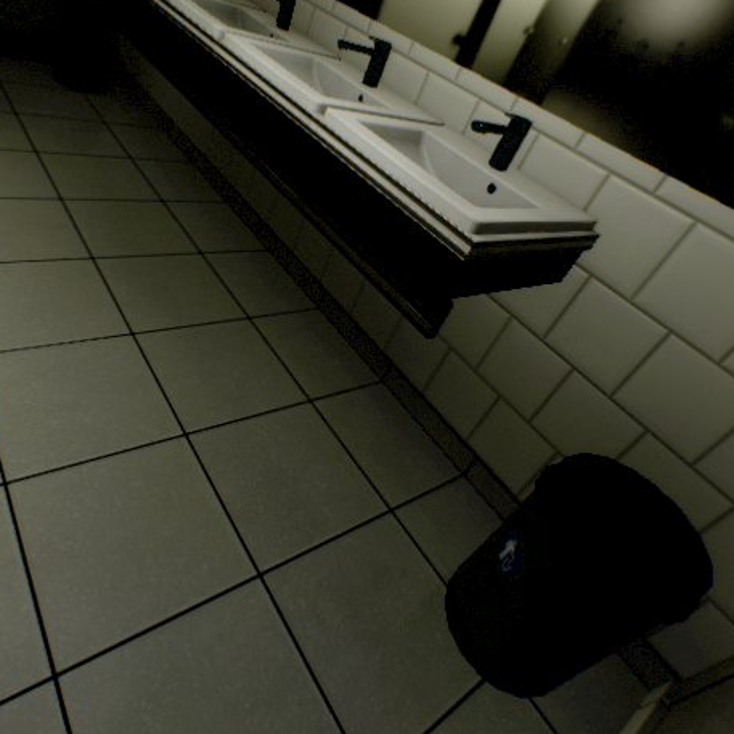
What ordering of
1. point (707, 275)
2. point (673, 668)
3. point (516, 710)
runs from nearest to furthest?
point (707, 275) < point (516, 710) < point (673, 668)

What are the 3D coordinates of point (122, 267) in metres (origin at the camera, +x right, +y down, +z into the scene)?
(-1.05, -0.43, 2.09)

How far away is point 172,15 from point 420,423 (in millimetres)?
1859

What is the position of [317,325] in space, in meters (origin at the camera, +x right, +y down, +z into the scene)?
(-0.24, -0.19, 2.32)

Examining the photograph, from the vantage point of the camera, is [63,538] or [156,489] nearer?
[63,538]

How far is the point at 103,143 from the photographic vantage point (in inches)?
112

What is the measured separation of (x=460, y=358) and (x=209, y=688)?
1258 millimetres

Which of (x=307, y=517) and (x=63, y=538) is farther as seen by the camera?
(x=307, y=517)

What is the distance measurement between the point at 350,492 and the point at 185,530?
1.79 ft

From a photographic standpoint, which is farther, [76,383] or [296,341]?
[296,341]

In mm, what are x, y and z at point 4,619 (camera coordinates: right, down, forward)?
(-792, 547, 1081)

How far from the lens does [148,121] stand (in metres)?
3.34

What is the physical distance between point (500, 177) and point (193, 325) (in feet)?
4.12

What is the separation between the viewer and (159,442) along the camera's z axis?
1553mm

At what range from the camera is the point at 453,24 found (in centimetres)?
166

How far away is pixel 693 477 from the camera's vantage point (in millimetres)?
1442

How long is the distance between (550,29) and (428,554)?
1.58m

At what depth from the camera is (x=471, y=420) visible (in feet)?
6.31

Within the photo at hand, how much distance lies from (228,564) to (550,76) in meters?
1.63

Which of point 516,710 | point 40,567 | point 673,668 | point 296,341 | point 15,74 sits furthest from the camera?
point 15,74

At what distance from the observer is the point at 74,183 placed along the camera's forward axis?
2.42 metres

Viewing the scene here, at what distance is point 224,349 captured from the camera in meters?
1.97

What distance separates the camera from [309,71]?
6.07 ft
